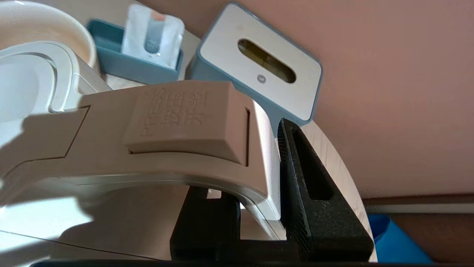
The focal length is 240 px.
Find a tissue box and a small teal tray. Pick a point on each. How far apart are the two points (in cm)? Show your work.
Tissue box: at (246, 56), depth ≈ 29.9 cm
Small teal tray: at (120, 65), depth ≈ 28.7 cm
Offset across the image ≈ 15.2 cm
Depth offset = 29.9 - 28.7 = 1.2 cm
Total distance = √(offset across the image² + depth offset²) = √(15.2² + 1.2²) = 15.2 cm
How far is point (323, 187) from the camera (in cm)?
8.4
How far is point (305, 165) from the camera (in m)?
0.093
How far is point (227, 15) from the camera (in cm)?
30.0
